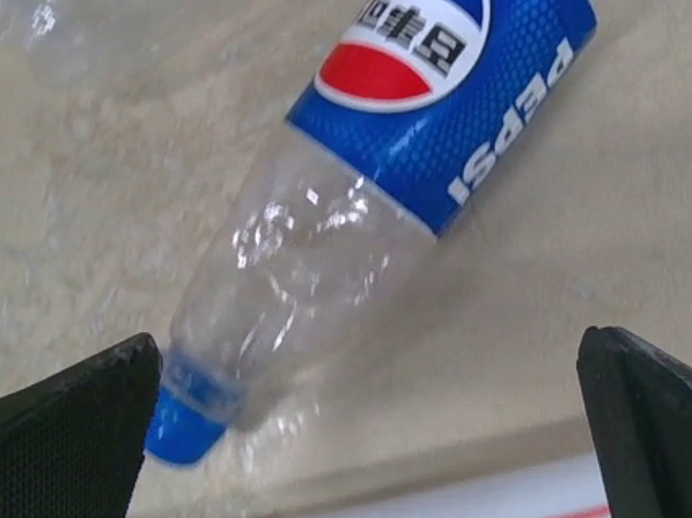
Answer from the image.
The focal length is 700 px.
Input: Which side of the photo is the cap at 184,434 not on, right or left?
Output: right
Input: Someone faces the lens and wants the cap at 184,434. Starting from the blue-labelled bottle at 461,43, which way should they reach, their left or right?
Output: right
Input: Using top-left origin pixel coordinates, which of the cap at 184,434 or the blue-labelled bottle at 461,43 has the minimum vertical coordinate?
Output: the blue-labelled bottle
